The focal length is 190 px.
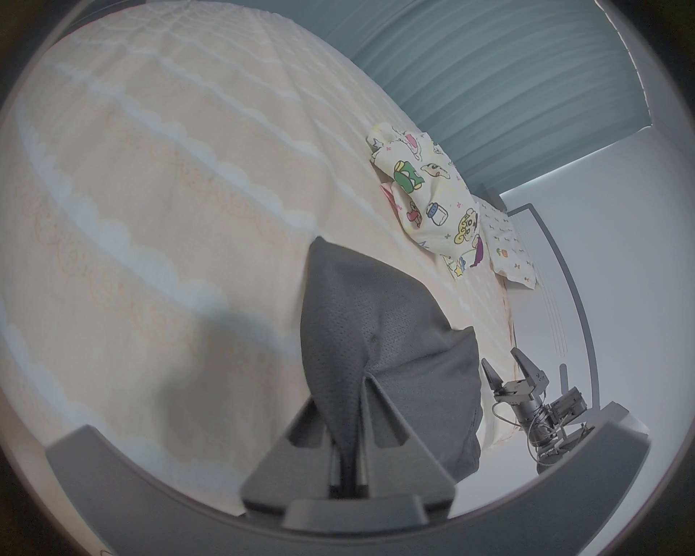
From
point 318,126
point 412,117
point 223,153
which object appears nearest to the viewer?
point 223,153

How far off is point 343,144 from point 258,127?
0.115 meters

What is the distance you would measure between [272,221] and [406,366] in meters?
0.145

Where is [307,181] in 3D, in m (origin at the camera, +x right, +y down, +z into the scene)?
(-0.033, -0.081, 0.146)

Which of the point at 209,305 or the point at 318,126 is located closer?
the point at 209,305

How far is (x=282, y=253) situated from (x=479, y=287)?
1.862 ft

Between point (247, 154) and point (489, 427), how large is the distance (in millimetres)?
664

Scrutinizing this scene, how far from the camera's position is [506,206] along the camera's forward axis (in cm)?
123.8

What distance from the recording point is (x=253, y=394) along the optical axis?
7.7 cm

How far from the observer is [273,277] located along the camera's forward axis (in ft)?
0.340

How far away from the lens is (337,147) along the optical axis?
0.640 ft

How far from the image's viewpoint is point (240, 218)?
99 millimetres

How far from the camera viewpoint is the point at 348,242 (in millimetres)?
158

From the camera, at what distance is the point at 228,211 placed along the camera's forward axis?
0.312 feet

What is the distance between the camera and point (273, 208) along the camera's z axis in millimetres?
116

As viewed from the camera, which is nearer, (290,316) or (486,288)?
(290,316)

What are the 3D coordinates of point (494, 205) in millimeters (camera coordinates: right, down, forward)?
(1223, -606, 1242)

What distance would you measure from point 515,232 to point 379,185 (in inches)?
55.07

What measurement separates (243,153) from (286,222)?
0.064 meters

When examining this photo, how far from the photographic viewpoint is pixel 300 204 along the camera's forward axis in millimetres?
134

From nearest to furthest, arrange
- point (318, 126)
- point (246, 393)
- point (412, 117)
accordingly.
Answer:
point (246, 393)
point (318, 126)
point (412, 117)

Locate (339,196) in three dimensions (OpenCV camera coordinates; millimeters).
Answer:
(-6, -78, 169)
